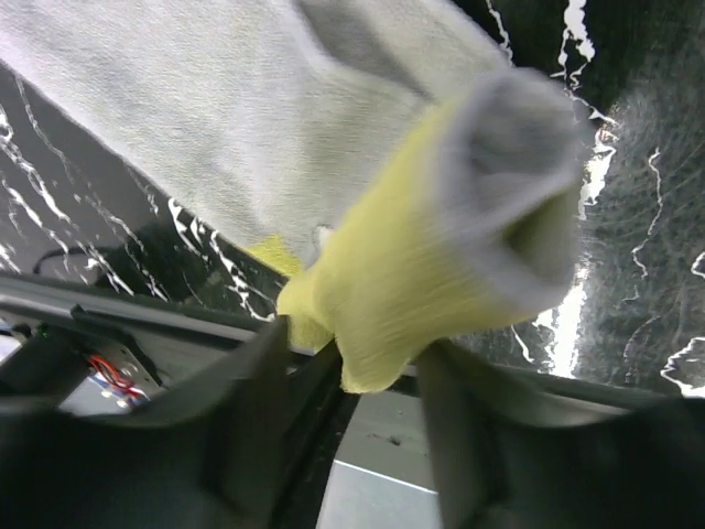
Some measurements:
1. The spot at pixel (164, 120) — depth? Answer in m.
0.180 m.
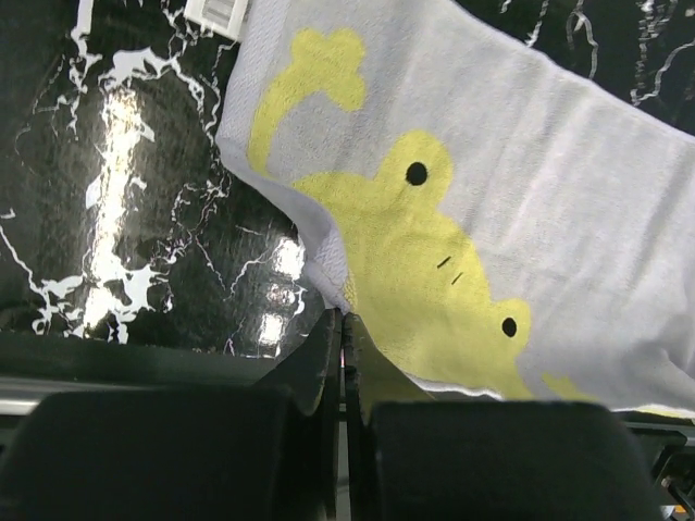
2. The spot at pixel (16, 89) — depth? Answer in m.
0.196 m.
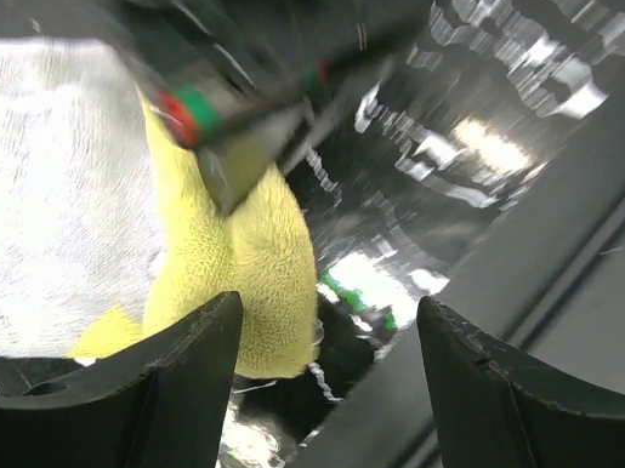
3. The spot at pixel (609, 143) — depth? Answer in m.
0.196 m.
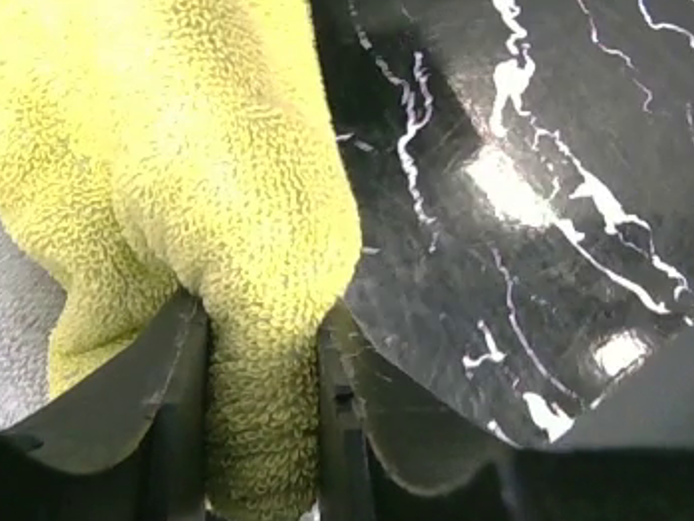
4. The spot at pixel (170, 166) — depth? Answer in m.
0.118 m.
